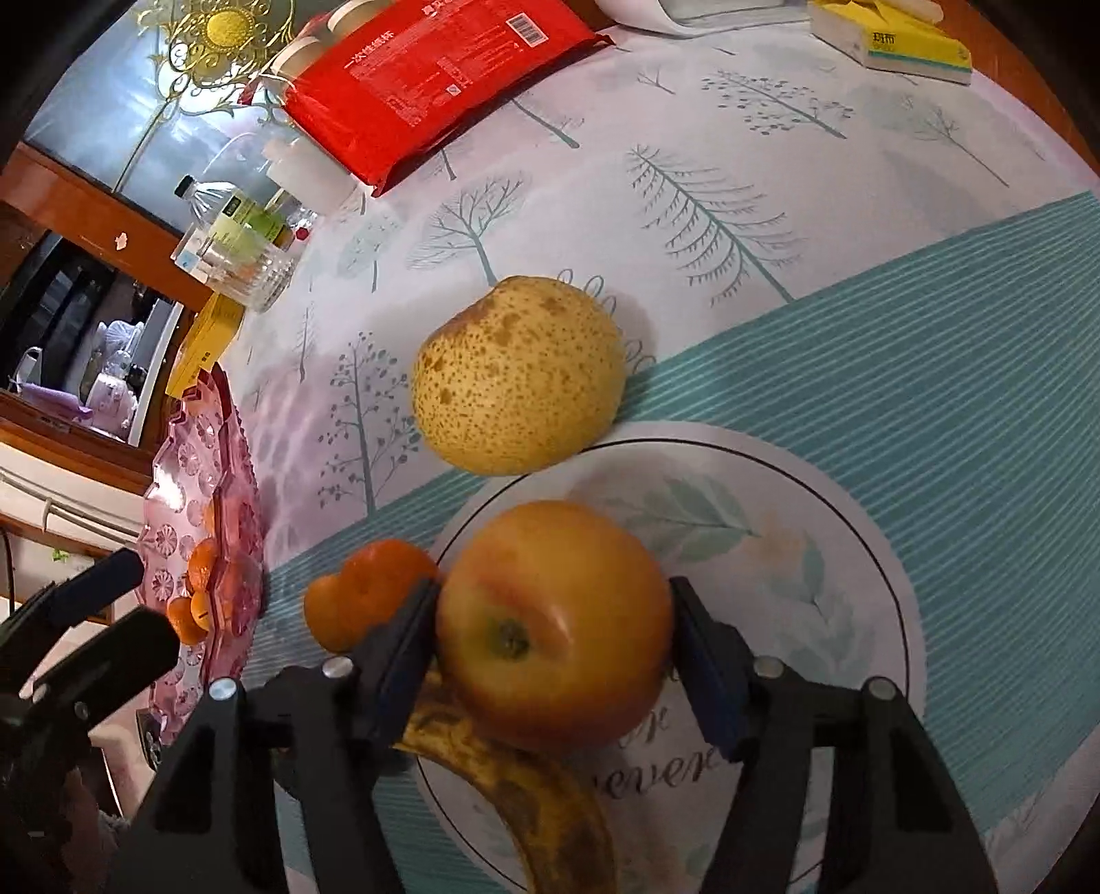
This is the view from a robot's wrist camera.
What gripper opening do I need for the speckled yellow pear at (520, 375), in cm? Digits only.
7.0

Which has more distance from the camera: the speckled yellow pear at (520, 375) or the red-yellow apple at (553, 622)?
speckled yellow pear

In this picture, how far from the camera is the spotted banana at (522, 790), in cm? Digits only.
9.8

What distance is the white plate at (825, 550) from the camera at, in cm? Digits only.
10.9

